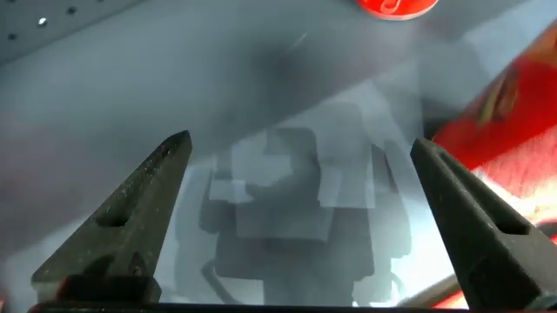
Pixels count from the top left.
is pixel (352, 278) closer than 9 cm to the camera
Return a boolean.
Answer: False
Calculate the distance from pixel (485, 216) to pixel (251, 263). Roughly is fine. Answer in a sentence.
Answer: As the crow flies, pixel (485, 216) to pixel (251, 263) is 11 cm.
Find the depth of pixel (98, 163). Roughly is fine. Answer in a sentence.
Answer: The depth of pixel (98, 163) is 18 cm.
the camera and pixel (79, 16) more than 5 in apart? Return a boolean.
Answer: True
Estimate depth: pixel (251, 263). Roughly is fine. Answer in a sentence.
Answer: Pixel (251, 263) sits 15 cm from the camera.
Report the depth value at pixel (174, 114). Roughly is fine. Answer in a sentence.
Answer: The camera is separated from pixel (174, 114) by 19 cm.
